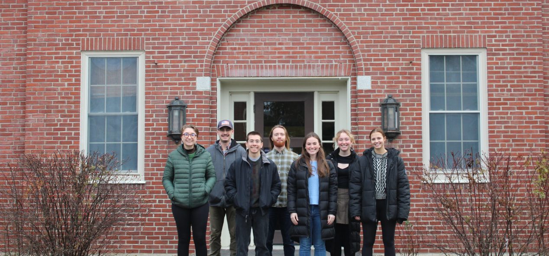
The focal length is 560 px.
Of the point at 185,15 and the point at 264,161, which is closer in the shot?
the point at 264,161

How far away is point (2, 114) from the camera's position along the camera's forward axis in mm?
8086

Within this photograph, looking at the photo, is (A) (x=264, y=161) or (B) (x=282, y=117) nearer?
(A) (x=264, y=161)

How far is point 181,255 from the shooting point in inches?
243

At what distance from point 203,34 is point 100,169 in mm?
2467

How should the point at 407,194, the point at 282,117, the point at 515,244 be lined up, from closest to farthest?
the point at 407,194 < the point at 515,244 < the point at 282,117

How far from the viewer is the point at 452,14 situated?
7.90 metres

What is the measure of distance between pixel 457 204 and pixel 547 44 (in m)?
3.23

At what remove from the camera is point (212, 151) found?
661cm

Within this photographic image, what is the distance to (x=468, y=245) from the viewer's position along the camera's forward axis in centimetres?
638

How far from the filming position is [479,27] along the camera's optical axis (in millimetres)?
7895

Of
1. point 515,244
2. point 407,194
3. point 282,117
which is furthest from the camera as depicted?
point 282,117

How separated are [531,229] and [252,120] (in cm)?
411

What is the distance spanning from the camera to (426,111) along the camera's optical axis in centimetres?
788

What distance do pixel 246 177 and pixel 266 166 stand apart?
25cm

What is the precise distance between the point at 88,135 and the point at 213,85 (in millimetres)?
1945

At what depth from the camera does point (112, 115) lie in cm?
805

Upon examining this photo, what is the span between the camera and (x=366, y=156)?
6.02m

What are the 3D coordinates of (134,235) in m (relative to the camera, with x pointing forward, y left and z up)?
(7.81, 1.97, -1.51)

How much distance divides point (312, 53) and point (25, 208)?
4.43 metres

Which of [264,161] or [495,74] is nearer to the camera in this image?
[264,161]

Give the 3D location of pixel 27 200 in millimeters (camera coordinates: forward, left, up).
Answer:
(7211, 3213, -947)

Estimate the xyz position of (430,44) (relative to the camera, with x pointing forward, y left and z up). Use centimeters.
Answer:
(787, -221, 119)
